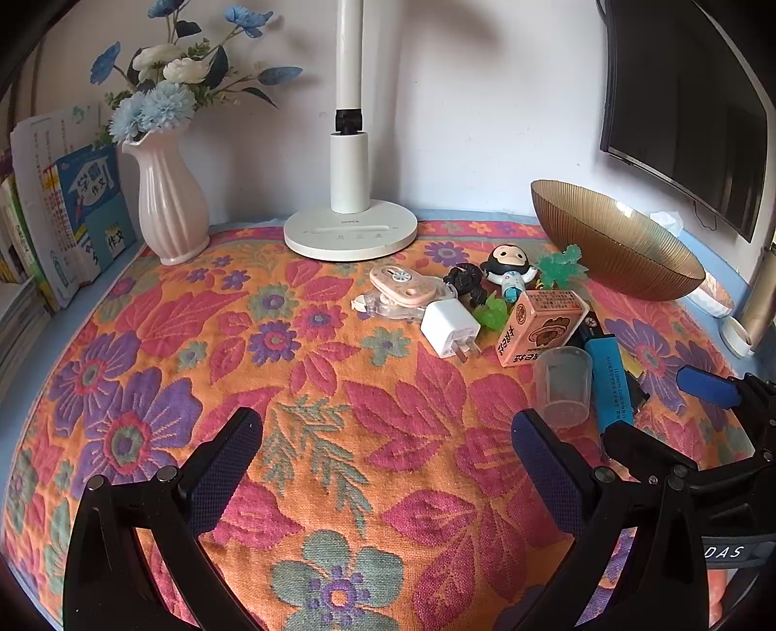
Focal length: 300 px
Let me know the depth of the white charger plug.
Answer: 180mm
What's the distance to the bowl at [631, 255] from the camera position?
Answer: 192mm
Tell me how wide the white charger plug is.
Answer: 33mm
